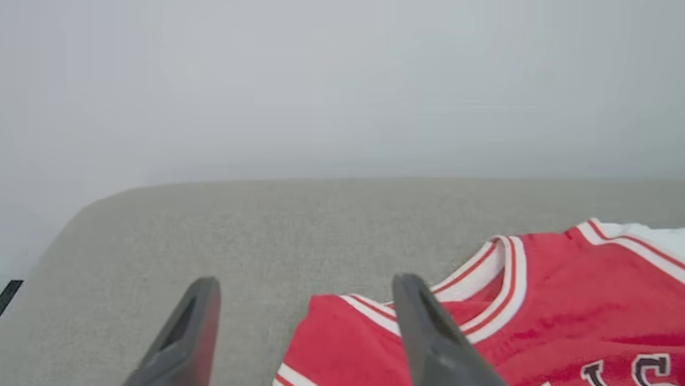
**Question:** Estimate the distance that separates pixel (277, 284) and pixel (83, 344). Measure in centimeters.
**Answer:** About 15.3 centimeters

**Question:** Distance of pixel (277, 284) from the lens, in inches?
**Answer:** About 13.4 inches

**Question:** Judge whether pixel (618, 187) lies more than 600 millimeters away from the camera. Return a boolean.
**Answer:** False

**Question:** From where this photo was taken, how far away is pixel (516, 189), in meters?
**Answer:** About 0.452 meters

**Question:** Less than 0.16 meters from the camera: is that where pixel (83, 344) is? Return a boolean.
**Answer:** False

